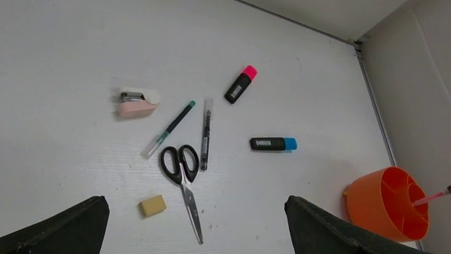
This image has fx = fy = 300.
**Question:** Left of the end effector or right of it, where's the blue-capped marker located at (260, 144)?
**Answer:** Right.

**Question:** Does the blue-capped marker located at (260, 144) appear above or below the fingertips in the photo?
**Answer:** Above.

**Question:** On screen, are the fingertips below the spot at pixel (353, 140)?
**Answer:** Yes.

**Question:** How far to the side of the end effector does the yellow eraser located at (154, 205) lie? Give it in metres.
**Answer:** Left by 0.07 metres.

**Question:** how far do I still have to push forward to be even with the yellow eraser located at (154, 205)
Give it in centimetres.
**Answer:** 15 centimetres.

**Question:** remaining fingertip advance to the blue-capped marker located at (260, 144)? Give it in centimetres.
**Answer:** 30 centimetres.

